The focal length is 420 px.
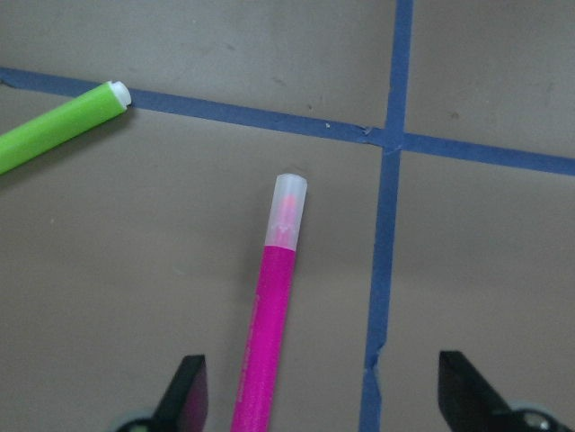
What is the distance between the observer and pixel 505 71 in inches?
9.20

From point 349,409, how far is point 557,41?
0.23 meters

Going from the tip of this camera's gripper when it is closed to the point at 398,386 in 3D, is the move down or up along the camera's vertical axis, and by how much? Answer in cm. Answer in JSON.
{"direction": "down", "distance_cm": 2.3}

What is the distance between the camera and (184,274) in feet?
0.66

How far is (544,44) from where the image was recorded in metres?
0.24

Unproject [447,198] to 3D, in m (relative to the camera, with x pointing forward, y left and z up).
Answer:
(0.217, -0.082, 0.009)

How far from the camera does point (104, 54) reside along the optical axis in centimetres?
21.9

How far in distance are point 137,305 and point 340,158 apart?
4.84 inches

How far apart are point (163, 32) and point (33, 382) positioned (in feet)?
0.60

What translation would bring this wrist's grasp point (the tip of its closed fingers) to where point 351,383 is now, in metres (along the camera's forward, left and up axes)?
(0.037, -0.018, -0.021)

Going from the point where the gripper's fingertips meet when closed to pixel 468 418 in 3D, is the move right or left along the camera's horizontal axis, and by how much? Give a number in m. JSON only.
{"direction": "right", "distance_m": 0.041}

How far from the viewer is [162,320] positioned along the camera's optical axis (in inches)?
7.73

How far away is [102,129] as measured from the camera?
0.21 m

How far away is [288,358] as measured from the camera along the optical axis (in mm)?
197

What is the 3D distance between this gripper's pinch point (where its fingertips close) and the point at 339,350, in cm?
4.1

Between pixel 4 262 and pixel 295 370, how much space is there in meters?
0.15

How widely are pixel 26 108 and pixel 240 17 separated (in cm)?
12.0

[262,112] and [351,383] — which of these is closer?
[351,383]

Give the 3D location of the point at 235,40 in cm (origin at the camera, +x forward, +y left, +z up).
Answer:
(22.6, 2.9, 9.4)

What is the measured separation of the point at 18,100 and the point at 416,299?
223 mm

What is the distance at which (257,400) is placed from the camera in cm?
18.3

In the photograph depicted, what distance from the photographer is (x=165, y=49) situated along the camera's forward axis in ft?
0.73

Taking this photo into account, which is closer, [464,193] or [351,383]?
[351,383]

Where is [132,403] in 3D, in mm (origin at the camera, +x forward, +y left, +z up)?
(189, 71, -85)
